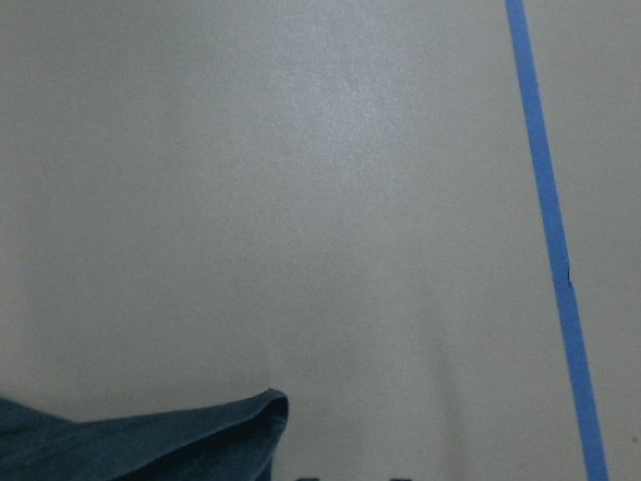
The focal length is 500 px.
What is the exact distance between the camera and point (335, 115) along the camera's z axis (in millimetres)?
249

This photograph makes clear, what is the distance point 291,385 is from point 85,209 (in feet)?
0.401

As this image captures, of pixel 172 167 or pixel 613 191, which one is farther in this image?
pixel 613 191

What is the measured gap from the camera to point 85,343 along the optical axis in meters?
0.217

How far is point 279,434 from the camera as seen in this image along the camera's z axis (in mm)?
216

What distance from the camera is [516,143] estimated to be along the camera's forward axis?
0.838 feet

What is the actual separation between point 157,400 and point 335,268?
0.317ft

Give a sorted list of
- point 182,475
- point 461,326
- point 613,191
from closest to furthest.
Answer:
point 182,475 < point 461,326 < point 613,191

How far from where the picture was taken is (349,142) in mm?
247

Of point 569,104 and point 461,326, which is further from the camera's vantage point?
point 569,104

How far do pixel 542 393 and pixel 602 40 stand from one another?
188 millimetres

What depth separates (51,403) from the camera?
21.1 cm

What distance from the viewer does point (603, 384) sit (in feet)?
0.777

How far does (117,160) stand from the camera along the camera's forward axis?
0.233 meters

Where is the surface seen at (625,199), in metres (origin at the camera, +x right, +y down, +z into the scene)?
(0.153, -0.021, 0.256)

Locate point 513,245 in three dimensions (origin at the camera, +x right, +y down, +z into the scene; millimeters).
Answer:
(93, 3, 245)

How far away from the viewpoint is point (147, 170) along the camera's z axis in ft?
0.767

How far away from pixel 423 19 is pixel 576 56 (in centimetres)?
8.4

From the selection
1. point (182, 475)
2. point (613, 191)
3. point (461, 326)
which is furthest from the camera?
point (613, 191)

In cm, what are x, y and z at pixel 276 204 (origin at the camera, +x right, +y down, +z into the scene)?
(-2.1, -1.7, 23.7)

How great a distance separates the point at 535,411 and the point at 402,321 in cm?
7.2

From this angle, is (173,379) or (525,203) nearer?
(173,379)

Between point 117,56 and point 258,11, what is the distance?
74 millimetres
